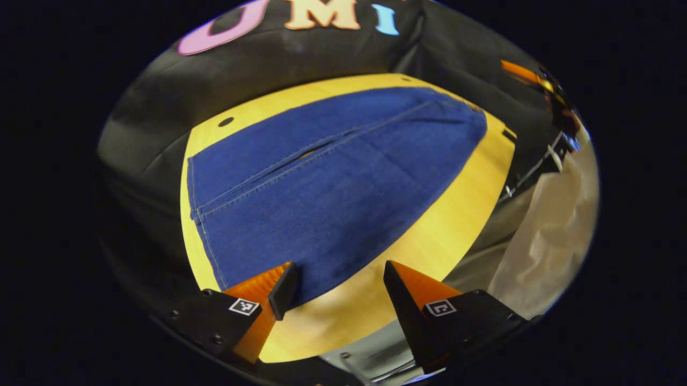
Query: What's the distance from my viewpoint to the yellow table located at (446,225)? Report lengths in millimetres. A rough figure will do. Answer in JSON.
Result: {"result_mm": 181}
Query: Of the blue jeans located at (321,183) and point (338,284), which has the smaller depth? Answer in JSON.
Result: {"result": "point (338,284)"}
Query: Going by depth from the camera, is point (303,210) the nearer one relative to point (357,165)? Answer in JSON.
Result: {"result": true}
